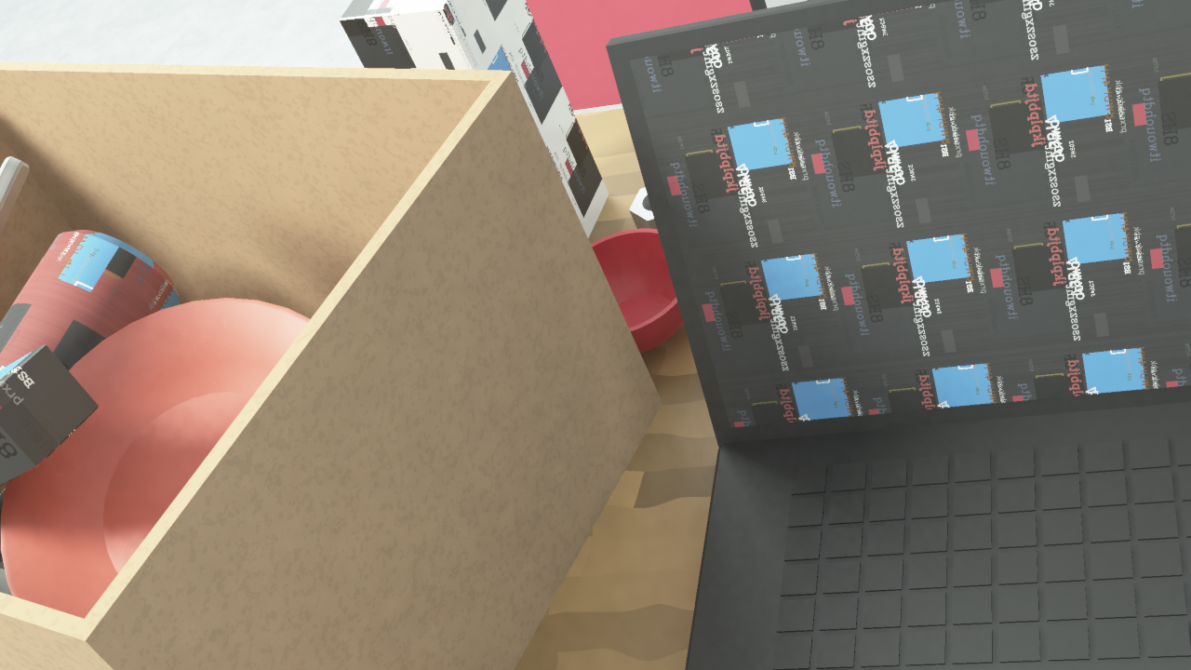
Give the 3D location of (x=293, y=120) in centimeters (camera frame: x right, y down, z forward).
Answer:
(-15.0, -10.6, 75.1)

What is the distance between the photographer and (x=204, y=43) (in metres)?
3.283

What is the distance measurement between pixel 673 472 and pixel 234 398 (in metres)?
0.223

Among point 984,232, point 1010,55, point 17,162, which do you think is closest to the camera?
point 1010,55

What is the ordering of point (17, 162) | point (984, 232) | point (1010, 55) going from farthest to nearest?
point (17, 162) → point (984, 232) → point (1010, 55)

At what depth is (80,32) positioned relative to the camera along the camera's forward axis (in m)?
3.544

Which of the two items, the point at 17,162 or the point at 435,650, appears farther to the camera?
the point at 17,162

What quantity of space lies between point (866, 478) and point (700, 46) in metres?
0.215

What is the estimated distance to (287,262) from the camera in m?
0.858

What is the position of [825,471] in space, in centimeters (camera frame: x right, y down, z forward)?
(10.9, 6.4, 71.6)

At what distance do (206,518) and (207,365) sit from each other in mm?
234

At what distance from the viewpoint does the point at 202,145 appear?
80.6 centimetres

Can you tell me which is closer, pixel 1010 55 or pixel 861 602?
pixel 1010 55

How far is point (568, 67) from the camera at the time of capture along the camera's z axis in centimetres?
254.5

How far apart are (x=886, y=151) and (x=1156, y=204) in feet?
0.372

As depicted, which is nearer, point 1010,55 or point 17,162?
point 1010,55

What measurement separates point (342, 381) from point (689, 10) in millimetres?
1909

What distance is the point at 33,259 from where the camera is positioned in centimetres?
92.7

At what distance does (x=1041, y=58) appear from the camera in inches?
24.18

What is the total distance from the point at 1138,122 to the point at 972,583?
0.204 m

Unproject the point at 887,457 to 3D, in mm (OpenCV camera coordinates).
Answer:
(137, 57, 711)

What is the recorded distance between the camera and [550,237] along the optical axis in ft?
2.293

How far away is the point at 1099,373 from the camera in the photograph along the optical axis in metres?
0.679
